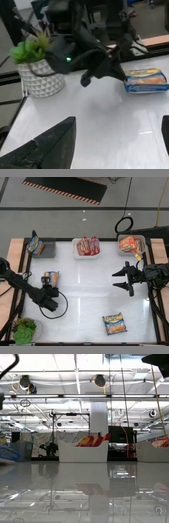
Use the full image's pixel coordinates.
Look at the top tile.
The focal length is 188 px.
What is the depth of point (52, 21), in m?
0.424
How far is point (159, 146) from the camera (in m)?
0.384
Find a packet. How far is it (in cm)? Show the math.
Pixel: (147, 80)
Edges: (124, 82), (166, 79)
Apparent span = √((166 − 124)² + (82 − 79)²) = 42 px
True span ≈ 11.1 cm
Depth = focal length × true span / apparent span = 188 × 11.1 / 42 = 49.7 cm
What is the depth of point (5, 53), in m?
3.433
